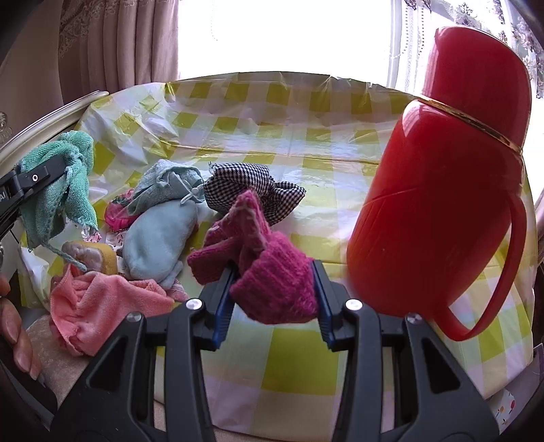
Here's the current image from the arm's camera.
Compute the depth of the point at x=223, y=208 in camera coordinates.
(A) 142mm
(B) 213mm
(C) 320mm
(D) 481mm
B
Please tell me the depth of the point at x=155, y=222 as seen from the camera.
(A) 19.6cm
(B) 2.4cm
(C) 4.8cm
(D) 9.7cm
A
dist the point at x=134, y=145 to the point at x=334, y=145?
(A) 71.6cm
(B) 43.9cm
B
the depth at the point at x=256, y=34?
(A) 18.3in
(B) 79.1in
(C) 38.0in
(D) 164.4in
A
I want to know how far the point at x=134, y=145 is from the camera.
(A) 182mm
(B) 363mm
B
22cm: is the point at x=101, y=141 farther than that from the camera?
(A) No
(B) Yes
B
